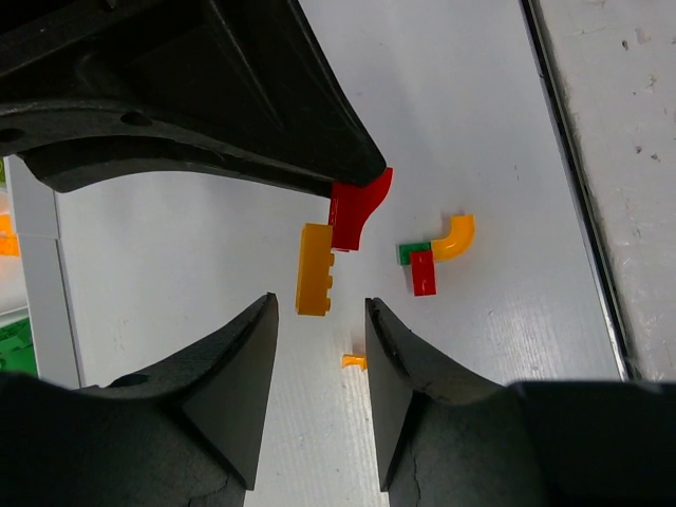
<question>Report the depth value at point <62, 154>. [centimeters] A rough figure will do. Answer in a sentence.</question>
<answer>The estimated depth of point <62, 154> from the camera is 14 centimetres.</answer>
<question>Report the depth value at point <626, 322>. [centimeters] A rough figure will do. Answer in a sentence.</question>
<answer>The estimated depth of point <626, 322> from the camera is 29 centimetres.</answer>
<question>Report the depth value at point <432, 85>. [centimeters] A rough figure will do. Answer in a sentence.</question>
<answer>The estimated depth of point <432, 85> from the camera is 33 centimetres.</answer>
